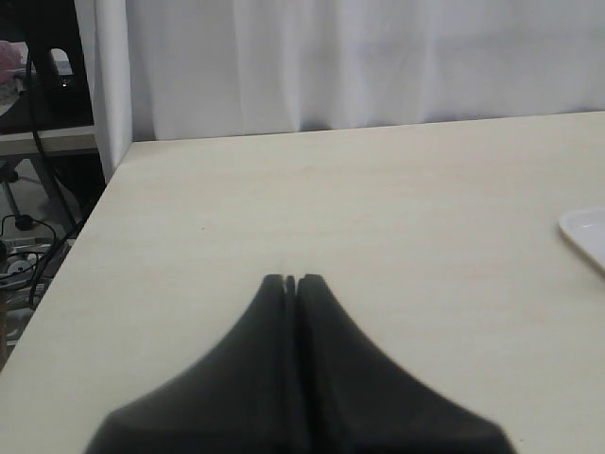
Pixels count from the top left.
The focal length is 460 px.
1. Please estimate how far the spot at pixel (380, 96) lies from the pale table located at (285, 208). Use inches. Reply in plain English.
About 10.3 in apart.
2. Camera distance of the pale table located at (285, 208)? Use inches. Reply in plain English.
It's about 20.0 in away.
3. If I'm looking through this camera, how far away is the spot at pixel (372, 234)? Use inches. Reply in plain English.
Looks like 18.0 in.
4. the camera and the spot at pixel (281, 87) more than 10 in apart? Write 1 for yes and 0 for no.
1
5. What's the spatial distance between the spot at pixel (467, 137) and the spot at pixel (174, 247)? Use inches. Reply in plain English.
Approximately 16.6 in.
6. Tell me if the spot at pixel (559, 376) is farther away than the spot at pixel (174, 247). Write 1 for yes and 0 for no.
0
7. Which is further into the scene, the spot at pixel (402, 356) or the spot at pixel (467, 137)? Reply in plain English.
That would be the spot at pixel (467, 137).
8. Let me know whether the spot at pixel (380, 96) is farther from the camera than 11 in. Write 1 for yes and 0 for no.
1
